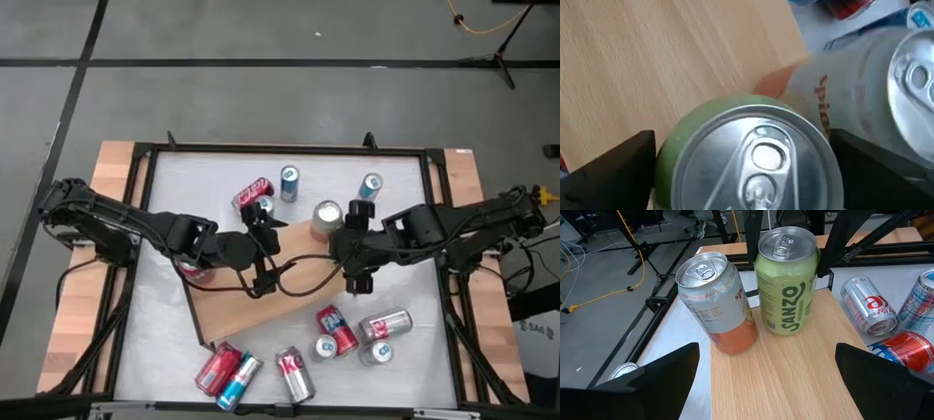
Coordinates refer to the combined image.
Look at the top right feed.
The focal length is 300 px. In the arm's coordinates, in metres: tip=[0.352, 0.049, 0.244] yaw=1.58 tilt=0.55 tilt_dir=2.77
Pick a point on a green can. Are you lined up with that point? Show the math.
Green can: pixel (744, 165)
Going straight down, the gripper lands at: (744, 148)
Error right in the picture ≈ -0.006 m
Error up in the picture ≈ -0.005 m
Picture right, in the arm's axes = (cos(yaw), sin(yaw)) = (cos(1.58), sin(1.58)) = (-0.009, 1.000)
Picture up, in the arm's axes = (-sin(yaw), cos(yaw)) = (-1.000, -0.009)
Move = error right × picture right + error up × picture up = -0.006 × (-0.009, 1.000) + (-0.005) × (-1.000, -0.009) = (0.005, -0.006) m
Target = tip + move = (0.352, 0.049) + (0.005, -0.006) = (0.357, 0.043) m
Distance to move = √(0.005² + (-0.006)²) = 0.008 m
Lined up (within 0.02 m)? 0.008 < 0.02, so yes
